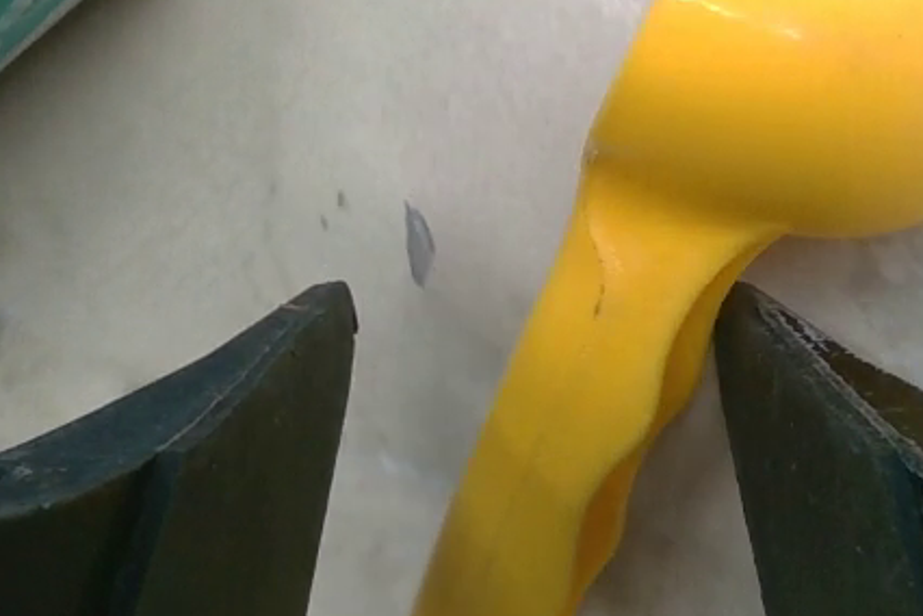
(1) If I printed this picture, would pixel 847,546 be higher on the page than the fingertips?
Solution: No.
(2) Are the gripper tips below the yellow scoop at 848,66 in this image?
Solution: Yes.
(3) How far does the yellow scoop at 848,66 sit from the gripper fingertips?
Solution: 0.073 m from the fingertips.
